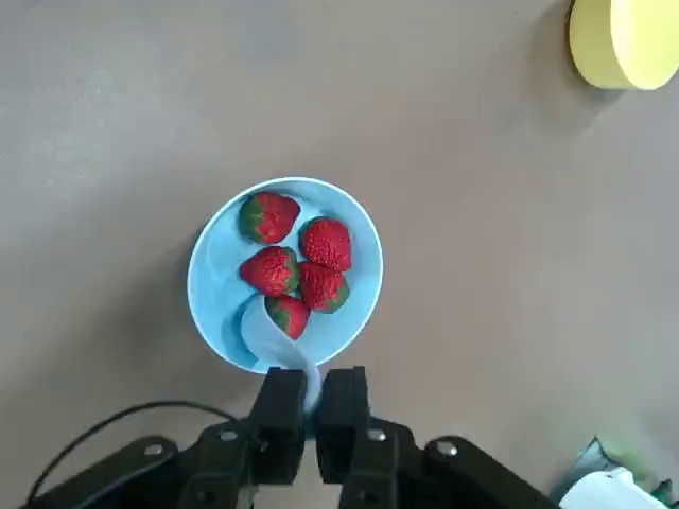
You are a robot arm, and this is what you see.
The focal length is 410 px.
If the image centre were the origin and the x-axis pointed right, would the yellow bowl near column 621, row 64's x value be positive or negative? positive
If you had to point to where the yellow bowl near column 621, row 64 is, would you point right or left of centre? right
